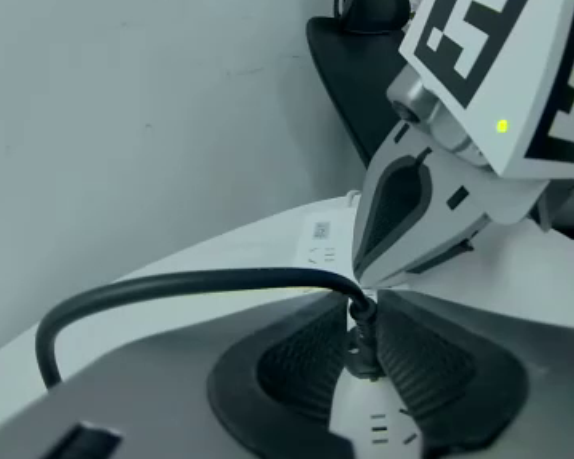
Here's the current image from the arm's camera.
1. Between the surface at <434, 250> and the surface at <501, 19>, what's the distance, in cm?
11.7 cm
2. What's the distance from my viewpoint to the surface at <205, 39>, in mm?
331 mm
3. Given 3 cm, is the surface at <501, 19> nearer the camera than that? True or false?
false
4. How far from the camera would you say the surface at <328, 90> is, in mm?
395 mm
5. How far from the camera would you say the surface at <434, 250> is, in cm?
11.8 cm
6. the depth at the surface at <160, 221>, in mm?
398 mm
